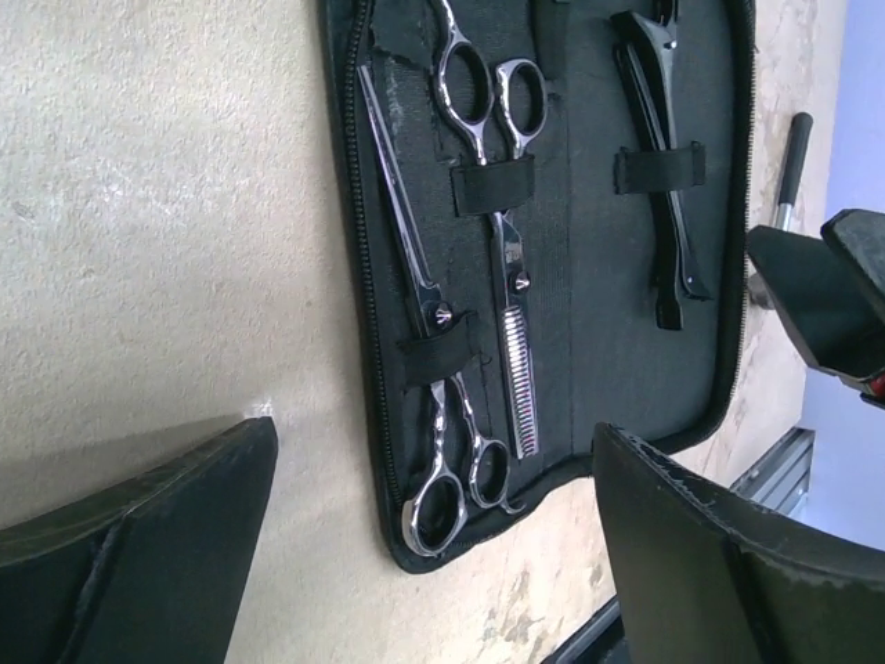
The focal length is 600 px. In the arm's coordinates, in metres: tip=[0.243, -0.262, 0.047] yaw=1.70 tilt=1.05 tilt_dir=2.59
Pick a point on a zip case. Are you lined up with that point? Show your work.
Zip case: pixel (545, 208)
Where the gripper would land if it went straight down: (338, 411)
Offset right in the picture ≈ 0.086 m
Offset up in the picture ≈ 0.065 m
Picture right, in the arm's axes = (cos(yaw), sin(yaw)) = (cos(1.70), sin(1.70)) = (-0.129, 0.992)
Picture up, in the arm's axes = (-sin(yaw), cos(yaw)) = (-0.992, -0.129)
Move = offset right × picture right + offset up × picture up = 0.086 × (-0.129, 0.992) + 0.065 × (-0.992, -0.129) = (-0.076, 0.077) m
New position = tip + move = (0.243, -0.262) + (-0.076, 0.077) = (0.167, -0.185) m
Length of the move = √((-0.076)² + 0.077²) = 0.108 m
Lined up (within 0.02 m)? 0.108 ≥ 0.02, so no
